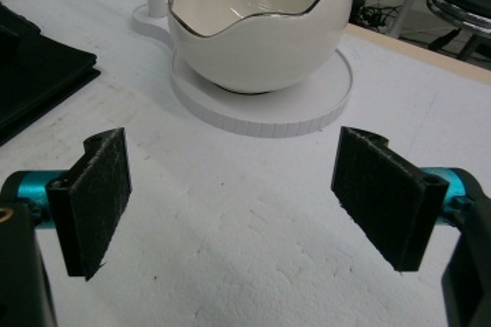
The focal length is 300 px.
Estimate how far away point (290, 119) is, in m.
0.23
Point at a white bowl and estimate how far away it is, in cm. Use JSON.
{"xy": [255, 43], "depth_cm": 18.0}
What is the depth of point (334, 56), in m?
0.28
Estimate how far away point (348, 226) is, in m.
0.18
